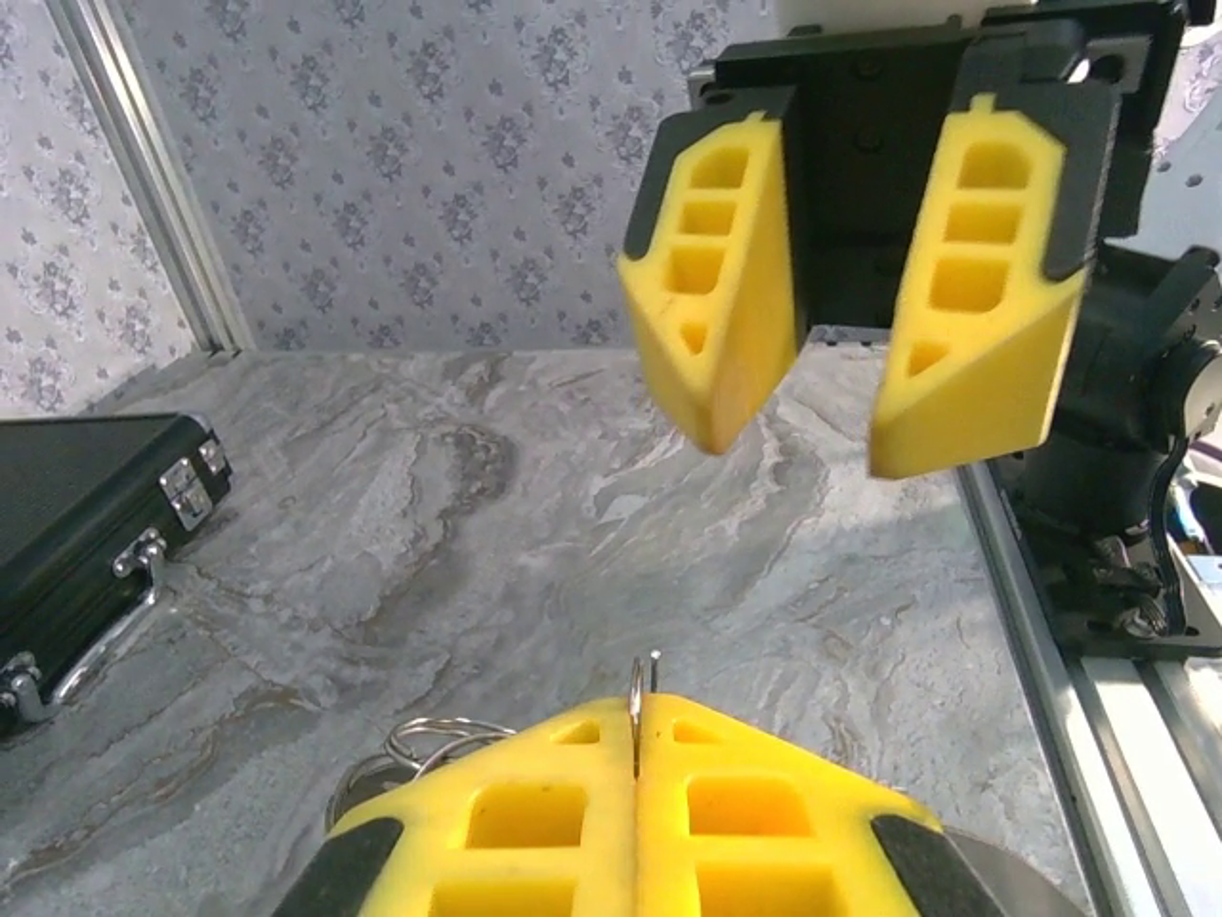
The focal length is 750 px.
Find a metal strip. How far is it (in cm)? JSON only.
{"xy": [96, 39], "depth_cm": 66.5}
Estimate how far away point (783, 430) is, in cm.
52.4
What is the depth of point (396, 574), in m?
0.436
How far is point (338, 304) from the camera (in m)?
0.796
